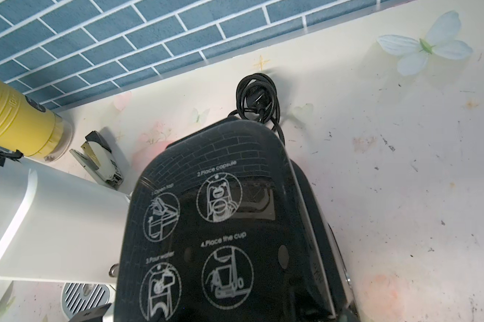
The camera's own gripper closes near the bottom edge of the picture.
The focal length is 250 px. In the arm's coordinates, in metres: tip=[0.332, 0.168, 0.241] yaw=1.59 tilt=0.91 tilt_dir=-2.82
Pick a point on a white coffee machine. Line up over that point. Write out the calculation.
White coffee machine: at (4, 226)
Spot straight below the gripper: (247, 321)
Gap right in the picture ≈ -0.259 m
Gap up in the picture ≈ 0.059 m
Picture right, in the arm's axes = (cos(yaw), sin(yaw)) = (cos(1.59), sin(1.59)) = (-0.019, 1.000)
Picture up, in the arm's axes = (-sin(yaw), cos(yaw)) = (-1.000, -0.019)
Move = gap right × picture right + gap up × picture up = -0.259 × (-0.019, 1.000) + 0.059 × (-1.000, -0.019) = (-0.054, -0.260) m
New position = tip + move = (0.332, 0.168) + (-0.054, -0.260) = (0.278, -0.092) m
Distance to move = √((-0.054)² + (-0.260)²) = 0.266 m
Already lined up (within 0.02 m)? 0.266 ≥ 0.02, so no
